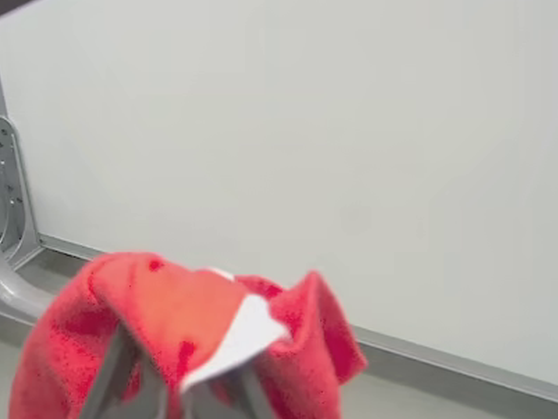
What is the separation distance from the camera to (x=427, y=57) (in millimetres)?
562

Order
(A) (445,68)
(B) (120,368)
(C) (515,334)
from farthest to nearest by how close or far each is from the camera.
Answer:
(C) (515,334) → (A) (445,68) → (B) (120,368)

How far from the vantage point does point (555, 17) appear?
51.9cm

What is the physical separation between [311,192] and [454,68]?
6.60 inches

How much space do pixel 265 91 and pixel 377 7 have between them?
0.120 metres

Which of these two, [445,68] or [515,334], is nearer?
[445,68]

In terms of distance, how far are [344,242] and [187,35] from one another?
0.242 meters

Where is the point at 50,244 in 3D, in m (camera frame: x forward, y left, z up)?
(0.828, 0.287, -0.044)

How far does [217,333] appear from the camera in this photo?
0.307ft

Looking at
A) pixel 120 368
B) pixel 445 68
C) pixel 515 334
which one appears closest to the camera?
pixel 120 368

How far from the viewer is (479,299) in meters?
0.647

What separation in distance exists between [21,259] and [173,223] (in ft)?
0.798

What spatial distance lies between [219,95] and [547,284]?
32.6cm

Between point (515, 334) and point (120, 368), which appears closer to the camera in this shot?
point (120, 368)

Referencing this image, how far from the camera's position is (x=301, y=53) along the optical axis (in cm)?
59.5

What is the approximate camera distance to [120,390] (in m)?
0.088

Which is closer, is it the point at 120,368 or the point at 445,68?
the point at 120,368

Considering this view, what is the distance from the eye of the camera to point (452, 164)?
59.6cm

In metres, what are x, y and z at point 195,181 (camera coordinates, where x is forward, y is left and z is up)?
(0.699, 0.085, 0.028)

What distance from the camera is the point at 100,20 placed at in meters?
0.648

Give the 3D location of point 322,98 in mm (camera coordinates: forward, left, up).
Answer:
(607, -35, 94)

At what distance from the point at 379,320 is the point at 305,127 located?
0.211m

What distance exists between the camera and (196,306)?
9.7 centimetres
